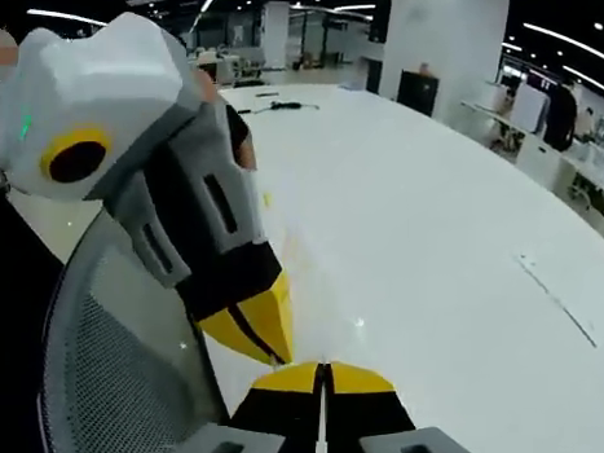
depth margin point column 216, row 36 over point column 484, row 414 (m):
4.676
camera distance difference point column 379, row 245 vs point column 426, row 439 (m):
0.413
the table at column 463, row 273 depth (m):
0.411
